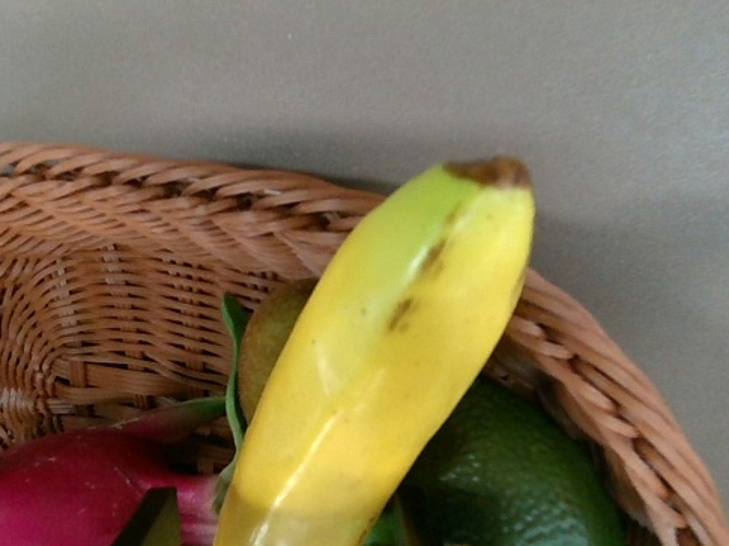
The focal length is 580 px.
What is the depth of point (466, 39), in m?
0.188
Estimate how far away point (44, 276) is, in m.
0.266
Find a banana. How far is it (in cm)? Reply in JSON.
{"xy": [403, 319], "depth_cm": 11.0}
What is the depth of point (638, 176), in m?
0.180
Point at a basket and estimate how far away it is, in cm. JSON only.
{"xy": [63, 271], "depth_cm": 26.2}
